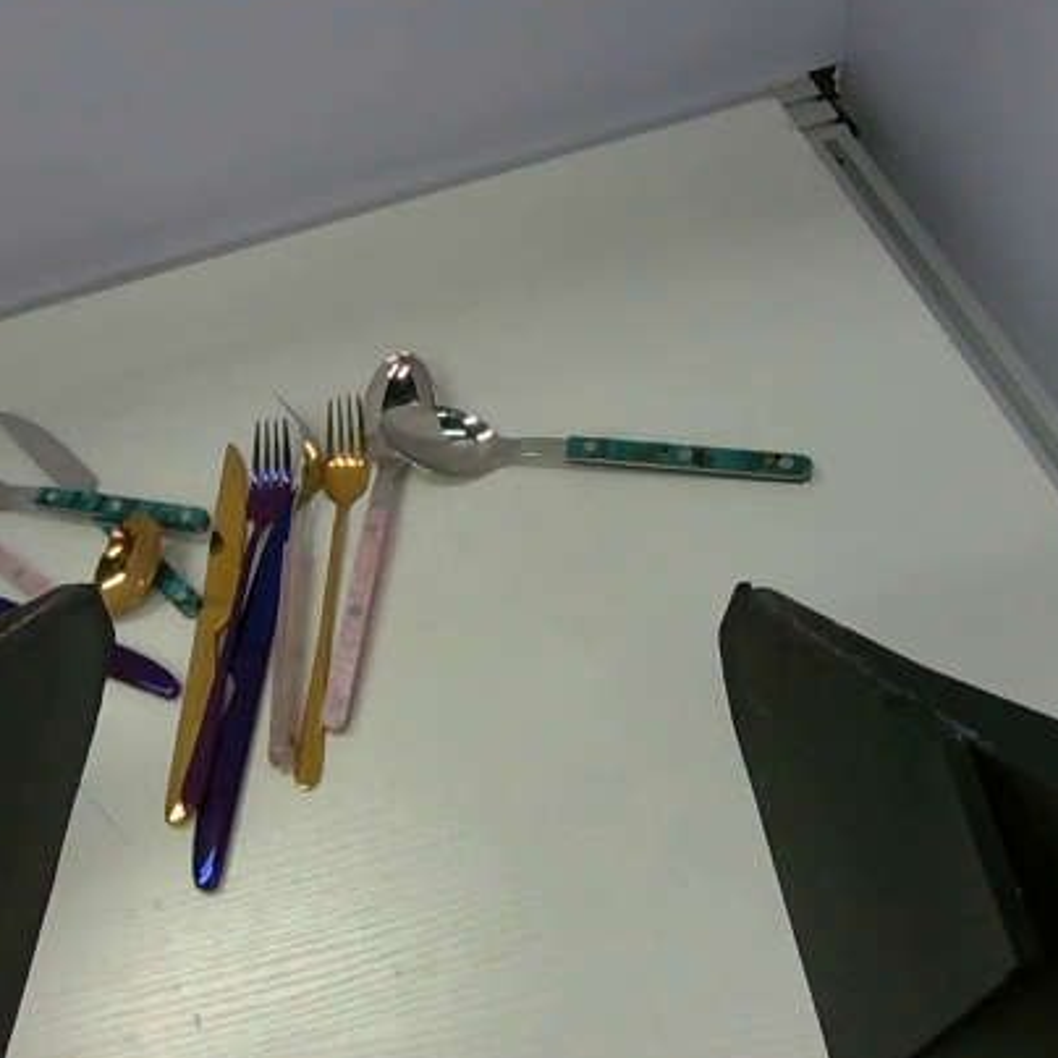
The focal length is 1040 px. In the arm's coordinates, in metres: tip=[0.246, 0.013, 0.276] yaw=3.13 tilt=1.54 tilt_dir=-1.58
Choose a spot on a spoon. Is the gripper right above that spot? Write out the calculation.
Spoon: at (443, 441)
Where the gripper would land: (600, 1015)
Gap right in the picture ≈ -0.049 m
Gap up in the picture ≈ 0.264 m
Picture right, in the arm's axes = (cos(yaw), sin(yaw)) = (cos(3.13), sin(3.13)) = (-1.000, 0.012)
Picture up, in the arm's axes = (-sin(yaw), cos(yaw)) = (-0.012, -1.000)
Move = gap right · picture right + gap up · picture up = -0.049 · (-1.000, 0.012) + 0.264 · (-0.012, -1.000) = (0.046, -0.265) m
New position = tip + move = (0.246, 0.013) + (0.046, -0.265) = (0.292, -0.252) m
Length of the move = √(0.046² + (-0.265)²) = 0.269 m
Lined up (within 0.02 m)? 0.269 ≥ 0.02, so no
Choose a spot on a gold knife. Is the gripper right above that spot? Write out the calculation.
Gold knife: at (234, 483)
Where the gripper would land: (600, 1015)
Gap right in the picture ≈ -0.167 m
Gap up in the picture ≈ 0.267 m
Picture right, in the arm's axes = (cos(yaw), sin(yaw)) = (cos(3.13), sin(3.13)) = (-1.000, 0.012)
Picture up, in the arm's axes = (-sin(yaw), cos(yaw)) = (-0.012, -1.000)
Move = gap right · picture right + gap up · picture up = -0.167 · (-1.000, 0.012) + 0.267 · (-0.012, -1.000) = (0.164, -0.269) m
New position = tip + move = (0.246, 0.013) + (0.164, -0.269) = (0.410, -0.256) m
Length of the move = √(0.164² + (-0.269)²) = 0.315 m
Lined up (within 0.02 m)? 0.315 ≥ 0.02, so no
